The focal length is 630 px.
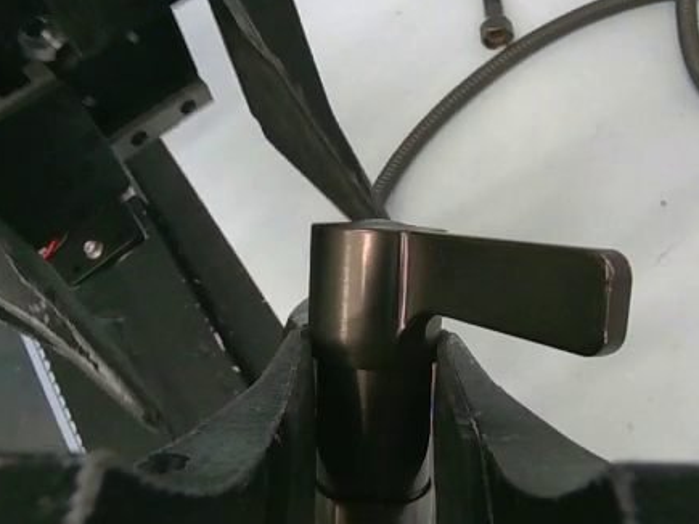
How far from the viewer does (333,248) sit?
0.128 metres

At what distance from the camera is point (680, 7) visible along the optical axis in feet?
1.394

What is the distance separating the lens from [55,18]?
169 mm

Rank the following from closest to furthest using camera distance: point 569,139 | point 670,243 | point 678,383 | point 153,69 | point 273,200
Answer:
point 153,69, point 678,383, point 670,243, point 569,139, point 273,200

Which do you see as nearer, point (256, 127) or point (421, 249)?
point (421, 249)

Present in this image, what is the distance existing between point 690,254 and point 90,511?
408 mm

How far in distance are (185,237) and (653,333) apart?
335 millimetres

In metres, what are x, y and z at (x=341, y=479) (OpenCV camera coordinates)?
(-0.002, 0.045, 0.129)

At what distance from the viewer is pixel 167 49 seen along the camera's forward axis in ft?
0.704

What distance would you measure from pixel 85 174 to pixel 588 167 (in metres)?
0.326

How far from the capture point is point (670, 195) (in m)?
0.394

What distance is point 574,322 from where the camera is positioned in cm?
9.1

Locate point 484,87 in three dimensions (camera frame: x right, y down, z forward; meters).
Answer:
(0.100, -0.128, 0.460)

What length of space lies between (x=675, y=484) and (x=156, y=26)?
0.692 ft

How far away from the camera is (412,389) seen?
12.8cm

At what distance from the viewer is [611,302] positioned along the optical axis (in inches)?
3.40

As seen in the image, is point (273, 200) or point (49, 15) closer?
point (49, 15)

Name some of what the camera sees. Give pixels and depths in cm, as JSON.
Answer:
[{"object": "faucet", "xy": [375, 283], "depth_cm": 12.5}]
